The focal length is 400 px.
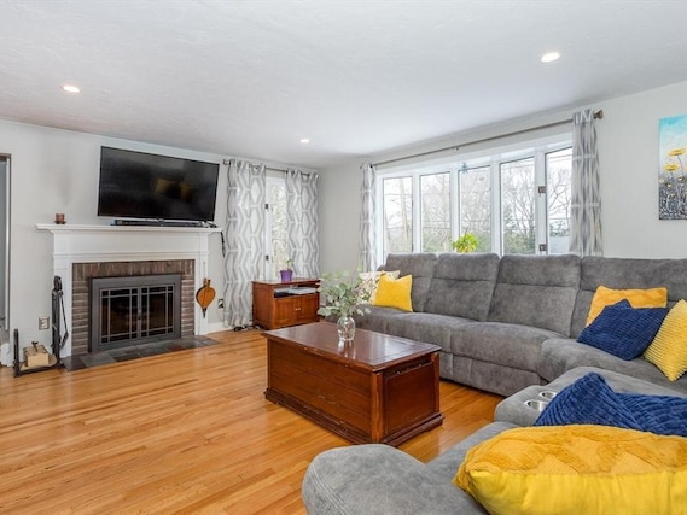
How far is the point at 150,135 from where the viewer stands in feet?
14.9

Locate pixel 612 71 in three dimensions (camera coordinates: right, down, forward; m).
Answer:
(2.00, -1.38, 2.88)

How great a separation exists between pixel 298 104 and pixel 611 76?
8.20 feet

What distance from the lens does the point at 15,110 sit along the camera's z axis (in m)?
3.70

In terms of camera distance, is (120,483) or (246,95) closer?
(120,483)

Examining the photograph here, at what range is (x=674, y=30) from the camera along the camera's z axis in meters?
2.32

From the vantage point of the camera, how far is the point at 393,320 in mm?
3852

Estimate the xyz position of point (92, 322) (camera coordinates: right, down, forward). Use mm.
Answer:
(-2760, 717, 4435)

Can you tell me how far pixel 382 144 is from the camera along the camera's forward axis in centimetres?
496

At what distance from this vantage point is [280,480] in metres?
2.04

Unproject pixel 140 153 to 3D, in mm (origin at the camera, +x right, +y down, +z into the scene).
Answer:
(-2262, -1161, 4488)

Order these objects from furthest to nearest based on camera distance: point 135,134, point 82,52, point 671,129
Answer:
point 135,134 → point 671,129 → point 82,52

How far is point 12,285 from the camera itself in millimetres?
4107

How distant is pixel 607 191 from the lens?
11.4 ft

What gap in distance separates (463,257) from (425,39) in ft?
7.59

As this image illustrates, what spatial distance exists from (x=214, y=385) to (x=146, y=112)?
2.58 m

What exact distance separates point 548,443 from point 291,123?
151 inches

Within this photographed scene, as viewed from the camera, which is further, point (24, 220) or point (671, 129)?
point (24, 220)

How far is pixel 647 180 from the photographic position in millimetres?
3266

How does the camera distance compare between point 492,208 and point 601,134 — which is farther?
point 492,208

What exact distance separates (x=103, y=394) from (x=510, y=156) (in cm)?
446

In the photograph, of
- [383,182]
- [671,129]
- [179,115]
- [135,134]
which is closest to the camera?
[671,129]

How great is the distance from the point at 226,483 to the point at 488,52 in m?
2.99
